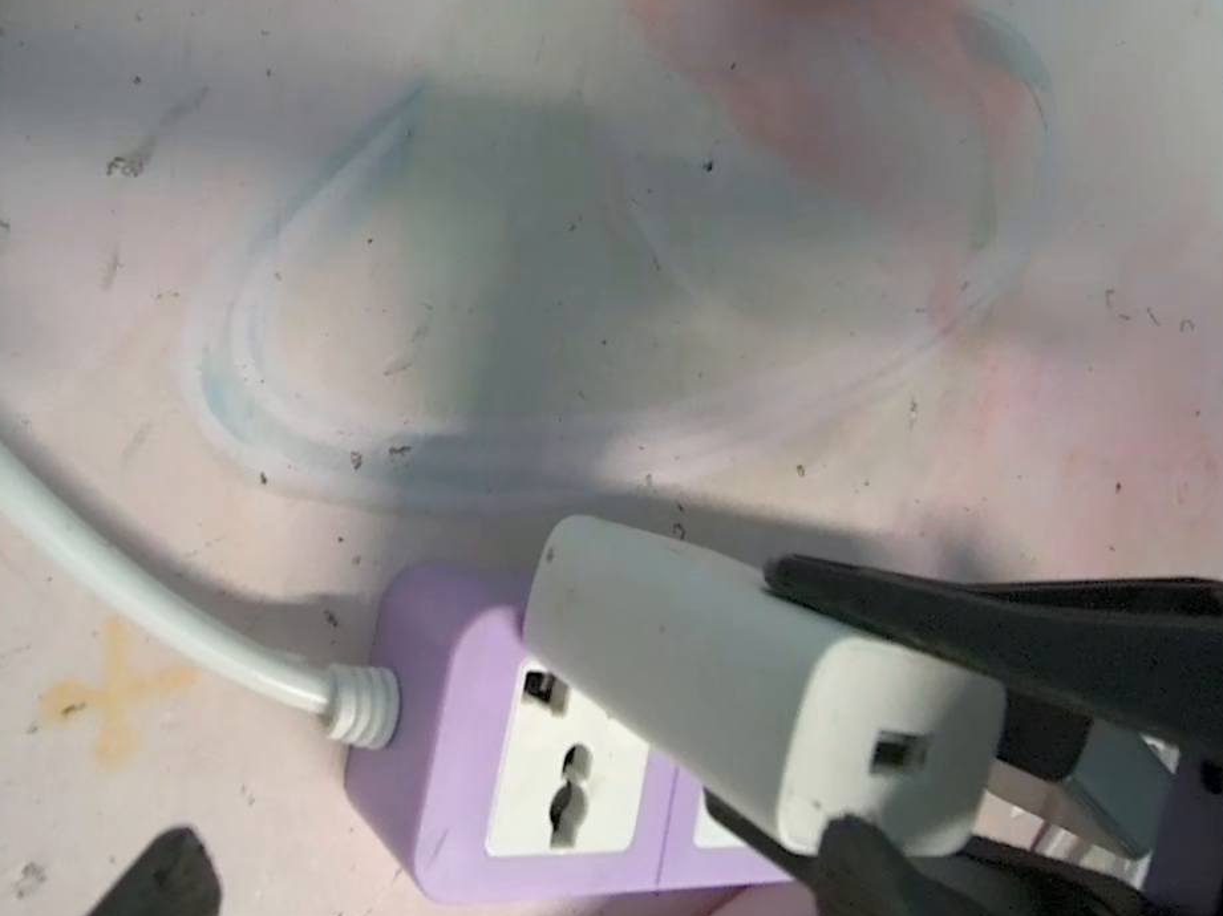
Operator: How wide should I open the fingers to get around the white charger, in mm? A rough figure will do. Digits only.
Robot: 27
